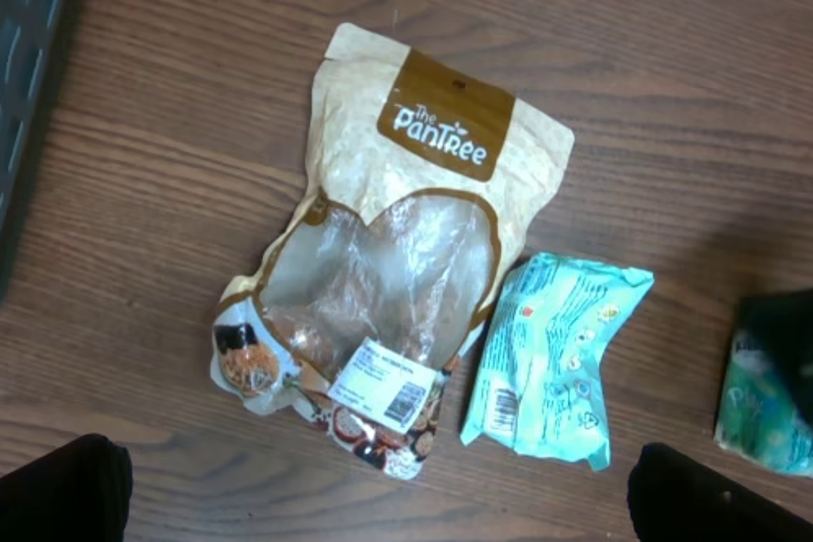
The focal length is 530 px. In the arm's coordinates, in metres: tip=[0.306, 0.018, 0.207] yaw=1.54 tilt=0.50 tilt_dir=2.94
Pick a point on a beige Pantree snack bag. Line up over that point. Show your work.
Beige Pantree snack bag: at (346, 327)
Spot straight below the gripper: (340, 356)
Offset right in the picture ≈ 0.004 m
Offset up in the picture ≈ 0.015 m
Picture right, in the arm's axes = (cos(yaw), sin(yaw)) = (cos(1.54), sin(1.54)) = (0.031, 1.000)
Picture up, in the arm's axes = (-sin(yaw), cos(yaw)) = (-1.000, 0.031)
Move = offset right × picture right + offset up × picture up = 0.004 × (0.031, 1.000) + 0.015 × (-1.000, 0.031) = (-0.015, 0.004) m
Goal = tip + move = (0.306, 0.018) + (-0.015, 0.004) = (0.291, 0.022) m
Length of the move = √((-0.015)² + 0.004²) = 0.016 m
Lined up already (within 0.02 m)? 0.016 < 0.02, so yes
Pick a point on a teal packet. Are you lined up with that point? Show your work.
Teal packet: at (567, 302)
Spot straight below the gripper: (340, 356)
Offset right in the picture ≈ 0.122 m
Offset up in the picture ≈ 0.029 m
Picture right, in the arm's axes = (cos(yaw), sin(yaw)) = (cos(1.54), sin(1.54)) = (0.031, 1.000)
Picture up, in the arm's axes = (-sin(yaw), cos(yaw)) = (-1.000, 0.031)
Move = offset right × picture right + offset up × picture up = 0.122 × (0.031, 1.000) + 0.029 × (-1.000, 0.031) = (-0.025, 0.123) m
Goal = tip + move = (0.306, 0.018) + (-0.025, 0.123) = (0.281, 0.141) m
Length of the move = √((-0.025)² + 0.123²) = 0.126 m
Lined up (within 0.02 m)? 0.126 ≥ 0.02, so no
